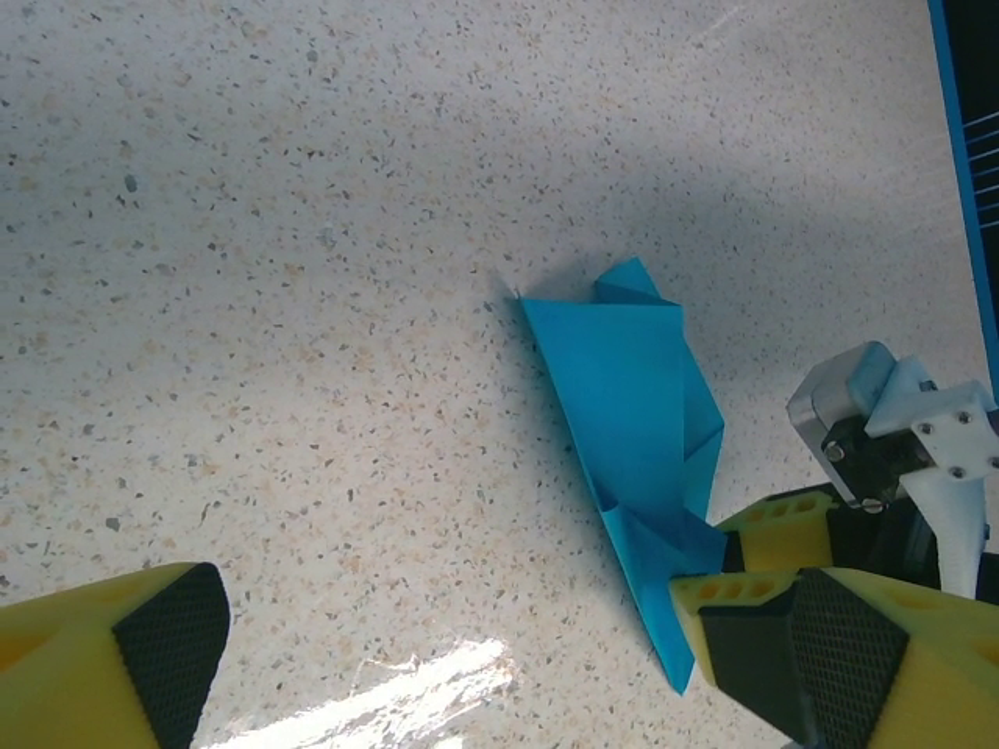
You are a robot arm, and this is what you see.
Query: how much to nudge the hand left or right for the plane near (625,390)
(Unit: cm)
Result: right: 5.2 cm
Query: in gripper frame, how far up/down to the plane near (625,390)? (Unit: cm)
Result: down: 5.8 cm
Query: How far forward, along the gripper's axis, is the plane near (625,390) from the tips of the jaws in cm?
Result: about 17.4 cm
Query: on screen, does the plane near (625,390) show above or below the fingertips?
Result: above
